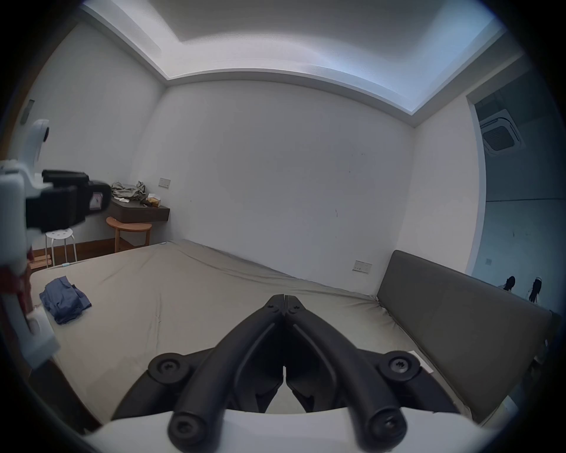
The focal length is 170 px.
Question: Which is further off, the point at (416, 222) or the point at (197, 192)?
Answer: The point at (197, 192).

Question: Which is further off, the point at (368, 106) or the point at (226, 274)?
Answer: The point at (368, 106).

Question: Which is further off, the point at (224, 267) or the point at (386, 243)?
Answer: The point at (386, 243).

Question: depth of the point at (418, 185)
Answer: 1.20 m.

Question: How far is the point at (224, 267) away from the point at (416, 222)?
Answer: 1.64 m.

Question: Work out how far the point at (418, 185) is from the point at (368, 106).
Answer: 0.96 m.

